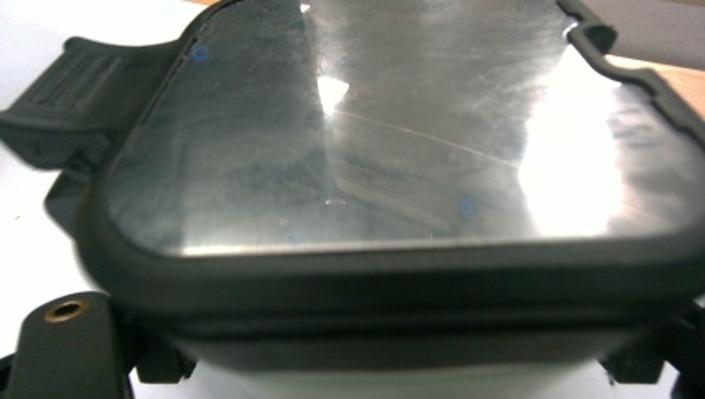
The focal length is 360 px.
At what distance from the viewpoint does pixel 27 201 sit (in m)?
0.162

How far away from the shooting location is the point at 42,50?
25.6cm

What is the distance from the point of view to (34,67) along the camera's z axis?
0.240 meters

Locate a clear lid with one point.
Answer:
[391,157]

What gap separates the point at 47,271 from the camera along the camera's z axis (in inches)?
5.44

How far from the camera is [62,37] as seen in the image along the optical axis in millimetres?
268

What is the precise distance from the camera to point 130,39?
0.262m
